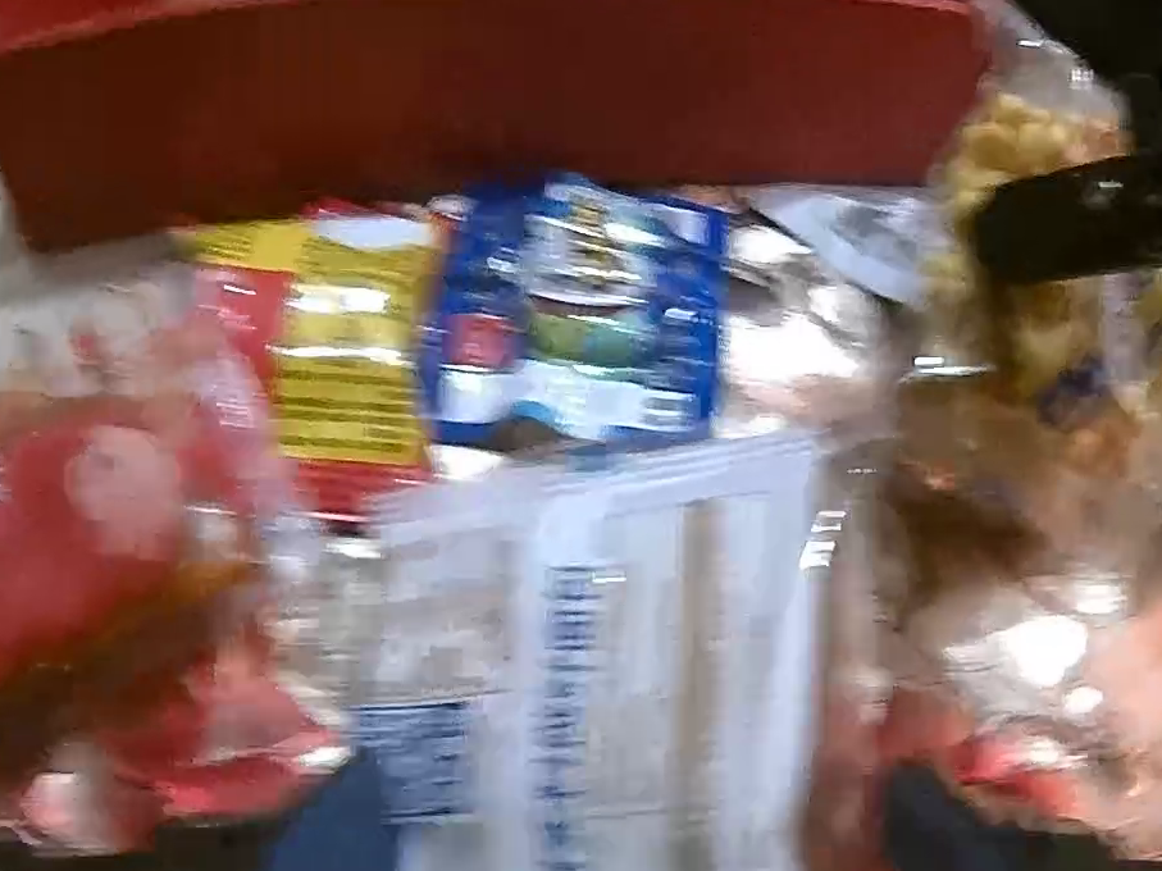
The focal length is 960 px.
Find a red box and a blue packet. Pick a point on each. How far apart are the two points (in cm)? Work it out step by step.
Red box: at (131, 101), depth ≈ 19.6 cm
Blue packet: at (579, 297), depth ≈ 21.4 cm
Difference across the image ≈ 12.6 cm
Depth difference = 21.4 - 19.6 = 1.8 cm
Distance = √(difference across the image² + depth difference²) = √(12.6² + 1.8²) = 12.7 cm
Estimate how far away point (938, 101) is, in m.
0.251
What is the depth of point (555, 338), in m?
0.209
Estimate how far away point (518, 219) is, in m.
0.228
